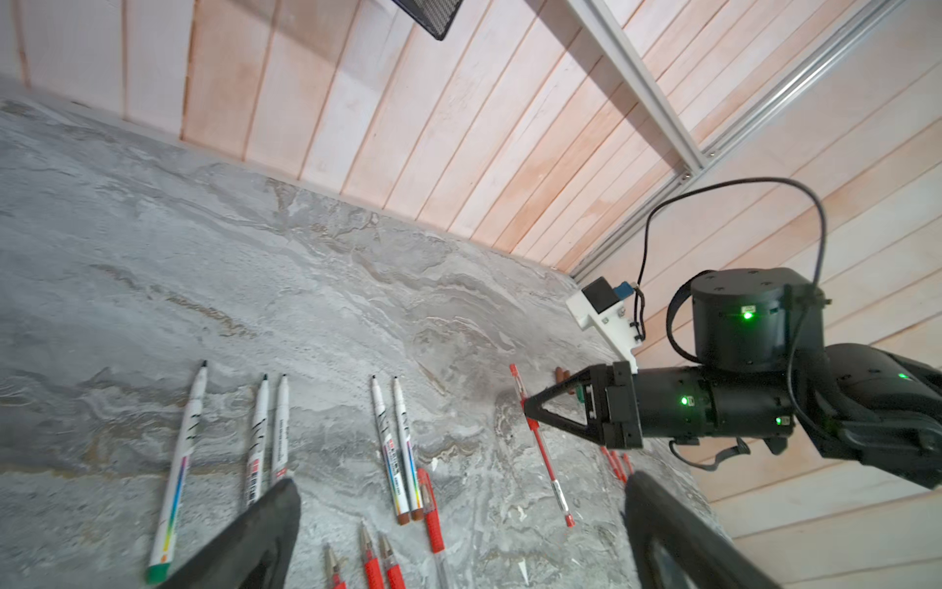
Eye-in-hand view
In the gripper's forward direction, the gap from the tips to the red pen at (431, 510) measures 123 millimetres.
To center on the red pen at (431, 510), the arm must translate left.
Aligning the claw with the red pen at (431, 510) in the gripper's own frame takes 28 millimetres to the left and 203 millimetres down.
